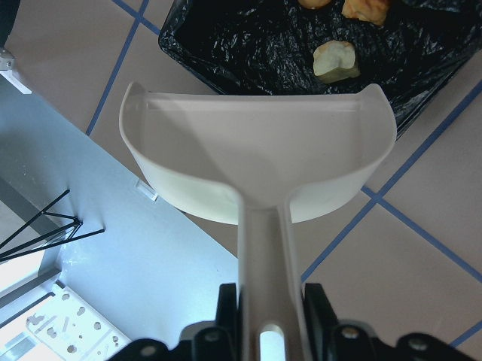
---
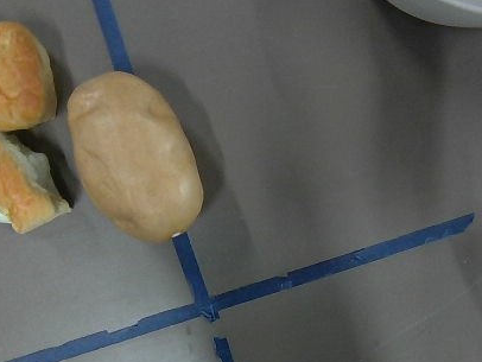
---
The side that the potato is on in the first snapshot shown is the right.
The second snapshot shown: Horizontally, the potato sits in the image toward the left.
